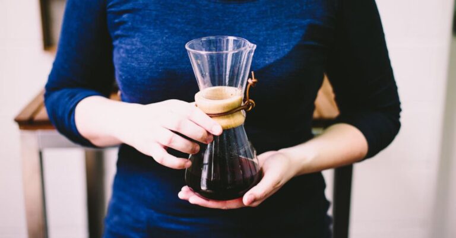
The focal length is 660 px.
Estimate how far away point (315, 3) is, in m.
1.006
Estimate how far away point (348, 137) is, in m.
1.076
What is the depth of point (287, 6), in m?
0.998
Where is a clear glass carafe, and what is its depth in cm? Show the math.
Position in the image: (218, 98)
Edges: (221, 36), (224, 199)
Span in the image = sqrt((224 - 221)^2 + (199 - 36)^2) = 163 px
Actual span ≈ 21.5 cm
Distance = focal length * actual span / span in the image = 660 * 21.5 / 163 = 87.1 cm
